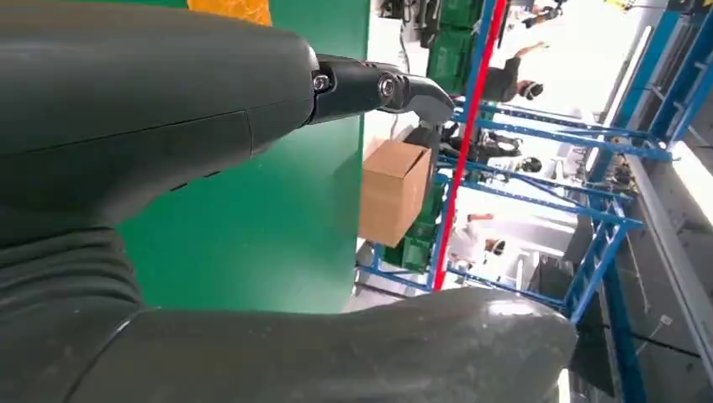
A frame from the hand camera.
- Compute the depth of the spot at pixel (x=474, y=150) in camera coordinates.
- Approximately 389.3 cm.
